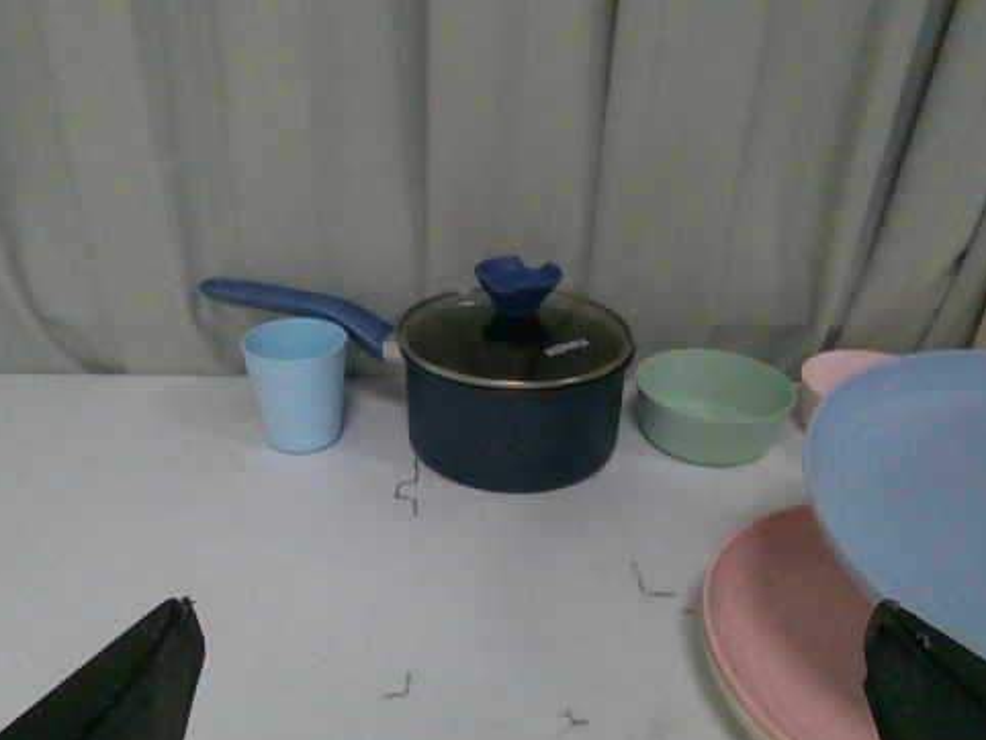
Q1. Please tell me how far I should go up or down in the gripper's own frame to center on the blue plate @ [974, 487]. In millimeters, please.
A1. down 149 mm

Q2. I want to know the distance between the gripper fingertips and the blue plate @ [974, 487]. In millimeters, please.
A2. roughly 384 mm

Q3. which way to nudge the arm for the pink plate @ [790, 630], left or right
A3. right

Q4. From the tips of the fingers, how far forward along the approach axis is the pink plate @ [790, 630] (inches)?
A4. roughly 10.0 in

